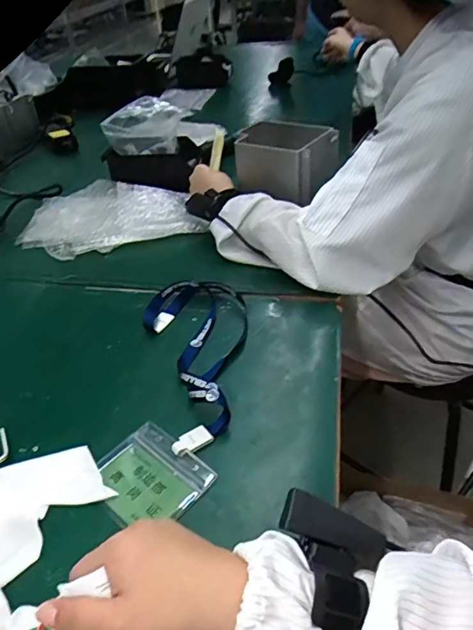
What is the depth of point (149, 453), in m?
0.519
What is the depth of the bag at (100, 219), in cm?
85.8
